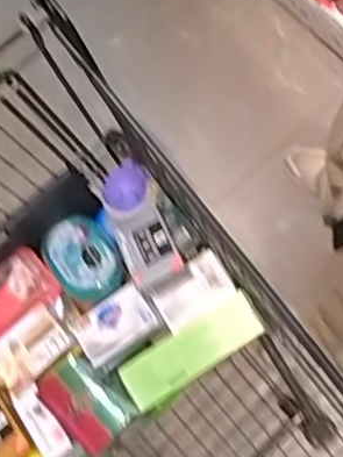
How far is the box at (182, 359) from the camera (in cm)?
84.1
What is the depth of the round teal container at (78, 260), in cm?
86.9
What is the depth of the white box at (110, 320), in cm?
83.3
